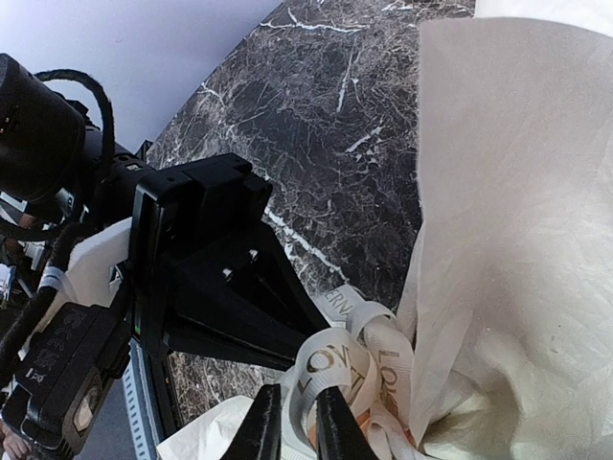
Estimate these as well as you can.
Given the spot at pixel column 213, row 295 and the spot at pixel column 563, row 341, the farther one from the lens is the spot at pixel column 213, row 295.
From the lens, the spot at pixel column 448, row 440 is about 11.3 centimetres away.
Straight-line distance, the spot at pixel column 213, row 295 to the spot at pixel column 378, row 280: 13.9 centimetres.
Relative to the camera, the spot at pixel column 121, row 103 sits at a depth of 58.2 centimetres.
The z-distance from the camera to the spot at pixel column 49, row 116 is 11.0 centimetres.
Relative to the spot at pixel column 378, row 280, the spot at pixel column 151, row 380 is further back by 12.6 centimetres.
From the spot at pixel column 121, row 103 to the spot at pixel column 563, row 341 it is 74.3 centimetres.
